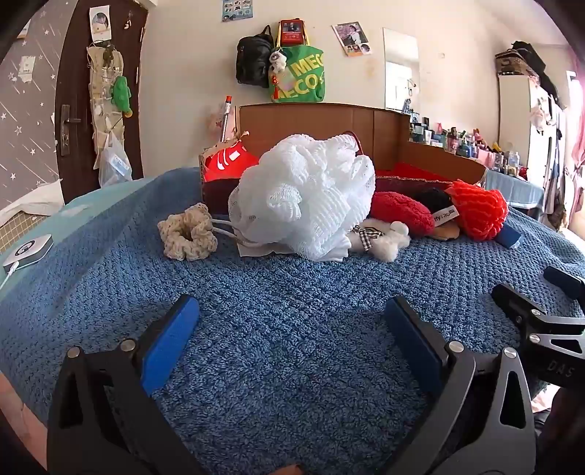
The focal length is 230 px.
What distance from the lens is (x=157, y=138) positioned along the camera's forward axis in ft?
4.249

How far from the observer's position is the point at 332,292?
0.122 meters

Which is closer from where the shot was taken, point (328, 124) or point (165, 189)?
point (165, 189)

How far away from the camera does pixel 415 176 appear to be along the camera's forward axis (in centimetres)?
38.3

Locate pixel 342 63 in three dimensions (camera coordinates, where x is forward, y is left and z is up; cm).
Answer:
(113.6, -34.1, 111.1)

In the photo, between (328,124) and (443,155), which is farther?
(328,124)

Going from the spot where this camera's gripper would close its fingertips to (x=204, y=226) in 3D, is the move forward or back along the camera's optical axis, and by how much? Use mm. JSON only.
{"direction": "forward", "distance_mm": 22}

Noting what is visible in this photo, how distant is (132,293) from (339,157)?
15.2 cm

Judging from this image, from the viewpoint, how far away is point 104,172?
2.856 ft

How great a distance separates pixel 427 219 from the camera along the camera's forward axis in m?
0.166

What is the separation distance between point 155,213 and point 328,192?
0.207m

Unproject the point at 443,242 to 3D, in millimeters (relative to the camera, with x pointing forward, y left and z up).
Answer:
(174, -141, -9)

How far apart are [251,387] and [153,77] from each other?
5.944 ft

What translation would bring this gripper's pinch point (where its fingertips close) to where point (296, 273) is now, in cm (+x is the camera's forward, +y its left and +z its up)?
(0.9, -0.4, 0.9)

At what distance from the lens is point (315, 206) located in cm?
12.7

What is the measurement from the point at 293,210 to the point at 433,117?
181.4 cm

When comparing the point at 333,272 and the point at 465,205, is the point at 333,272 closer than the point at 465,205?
Yes

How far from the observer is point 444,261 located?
5.72 inches

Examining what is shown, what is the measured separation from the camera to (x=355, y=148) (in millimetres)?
145

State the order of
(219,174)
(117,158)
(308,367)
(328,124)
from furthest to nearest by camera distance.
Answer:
(117,158)
(328,124)
(219,174)
(308,367)

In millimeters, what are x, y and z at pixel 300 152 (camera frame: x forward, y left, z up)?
(132, -6, 49)

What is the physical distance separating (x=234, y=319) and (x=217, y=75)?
154.6 cm

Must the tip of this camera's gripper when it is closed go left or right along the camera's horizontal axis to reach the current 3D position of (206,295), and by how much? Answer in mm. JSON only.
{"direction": "left", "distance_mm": 47}

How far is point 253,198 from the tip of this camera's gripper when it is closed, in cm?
5.9

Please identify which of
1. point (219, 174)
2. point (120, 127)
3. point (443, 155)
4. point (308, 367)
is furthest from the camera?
point (120, 127)

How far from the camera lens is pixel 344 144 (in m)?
0.139

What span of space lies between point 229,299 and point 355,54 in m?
1.643
